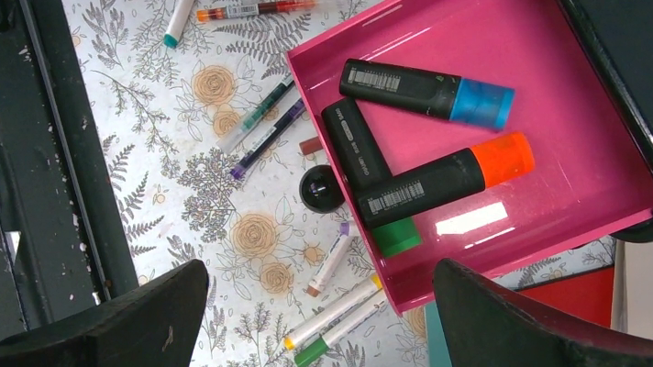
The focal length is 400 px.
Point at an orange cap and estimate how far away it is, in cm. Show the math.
Location: (503, 154)
Edge pixels: (481, 166), (530, 148)
Size in pixels = √((530 − 481)² + (166 − 148)²) = 52 px
Real size ≈ 3.1 cm
Depth = focal length × real size / size in pixels = 400 × 3.1 / 52 = 23.8 cm
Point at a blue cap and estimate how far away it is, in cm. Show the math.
Location: (484, 99)
Edge pixels: (456, 99), (509, 110)
Size in pixels = √((509 − 456)² + (110 − 99)²) = 54 px
Real size ≈ 3.1 cm
Depth = focal length × real size / size in pixels = 400 × 3.1 / 54 = 23.0 cm
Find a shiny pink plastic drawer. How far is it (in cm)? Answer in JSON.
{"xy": [497, 39], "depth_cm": 24.6}
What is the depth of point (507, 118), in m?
0.231
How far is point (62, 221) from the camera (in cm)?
34.7
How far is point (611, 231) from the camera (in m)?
0.205
